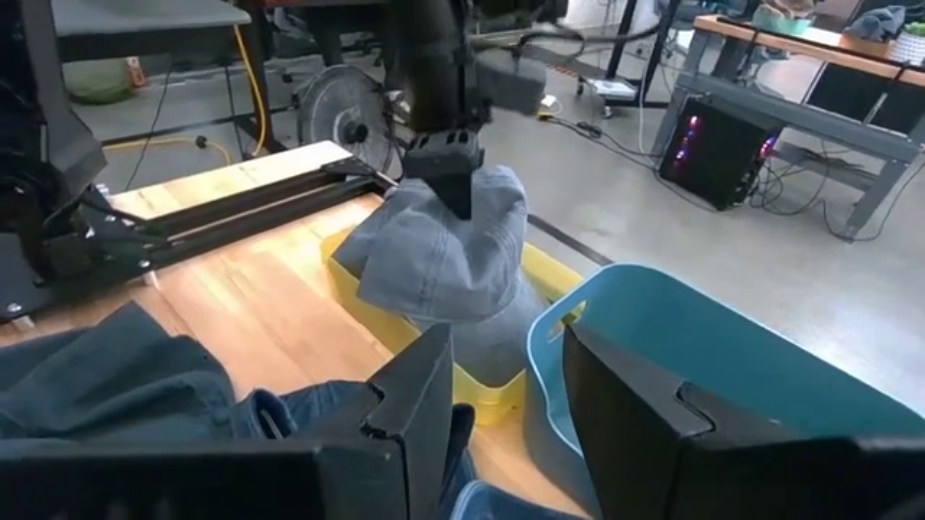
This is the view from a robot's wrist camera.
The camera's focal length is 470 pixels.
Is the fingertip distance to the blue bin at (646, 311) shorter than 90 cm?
yes
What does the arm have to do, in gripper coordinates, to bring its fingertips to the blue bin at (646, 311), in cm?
In the end effector's frame, the offset from the fingertips to the blue bin at (646, 311) is 15.5 cm right, 14.6 cm down and 30.5 cm forward.
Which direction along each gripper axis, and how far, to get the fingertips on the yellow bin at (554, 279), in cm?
Go 8.0 cm right, 14.8 cm down and 38.8 cm forward.
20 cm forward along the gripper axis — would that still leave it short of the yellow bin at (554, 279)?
yes
